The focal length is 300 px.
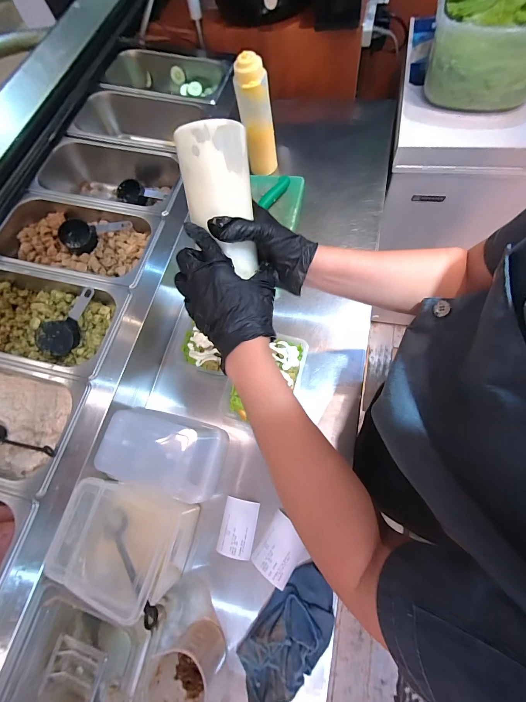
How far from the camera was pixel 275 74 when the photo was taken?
88.5 cm

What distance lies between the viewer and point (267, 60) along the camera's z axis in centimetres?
84.7

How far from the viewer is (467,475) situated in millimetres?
188

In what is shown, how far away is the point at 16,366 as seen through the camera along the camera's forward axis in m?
0.479

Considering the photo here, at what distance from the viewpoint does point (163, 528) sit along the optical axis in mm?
390

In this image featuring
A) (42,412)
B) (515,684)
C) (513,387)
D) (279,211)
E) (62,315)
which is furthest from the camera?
(279,211)

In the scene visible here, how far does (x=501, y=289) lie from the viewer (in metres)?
0.209

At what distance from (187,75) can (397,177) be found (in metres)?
0.617

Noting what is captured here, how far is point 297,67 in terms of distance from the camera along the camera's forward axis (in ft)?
2.805

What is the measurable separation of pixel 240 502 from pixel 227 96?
0.875 meters

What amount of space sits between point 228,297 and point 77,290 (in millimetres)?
418

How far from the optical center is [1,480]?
1.369ft

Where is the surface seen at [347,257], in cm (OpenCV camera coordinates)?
(9.7, -10.8, 34.2)

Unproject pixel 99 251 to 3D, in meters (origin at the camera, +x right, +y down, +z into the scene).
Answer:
(-0.324, -0.198, 0.588)

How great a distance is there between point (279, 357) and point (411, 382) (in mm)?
247

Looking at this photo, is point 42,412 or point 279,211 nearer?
point 42,412

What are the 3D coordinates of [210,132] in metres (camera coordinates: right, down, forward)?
(-0.050, -0.208, 0.281)

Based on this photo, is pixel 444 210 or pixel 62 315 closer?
pixel 62 315

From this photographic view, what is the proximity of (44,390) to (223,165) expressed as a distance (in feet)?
1.532

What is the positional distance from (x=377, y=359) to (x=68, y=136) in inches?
49.87

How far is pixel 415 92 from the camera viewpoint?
0.686 m

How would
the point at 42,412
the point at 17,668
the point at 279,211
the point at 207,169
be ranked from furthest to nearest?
the point at 279,211, the point at 42,412, the point at 17,668, the point at 207,169

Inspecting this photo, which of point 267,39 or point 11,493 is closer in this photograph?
point 11,493
